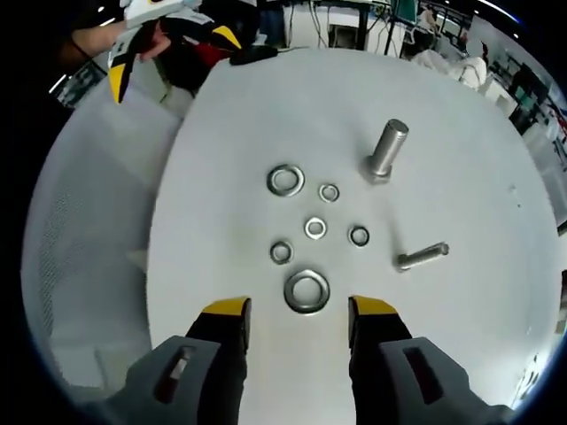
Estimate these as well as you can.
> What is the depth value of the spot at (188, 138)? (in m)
I'd estimate 0.21 meters.
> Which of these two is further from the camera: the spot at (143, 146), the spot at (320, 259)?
That's the spot at (143, 146).
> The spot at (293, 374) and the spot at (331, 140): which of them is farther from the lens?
The spot at (331, 140) is more distant.
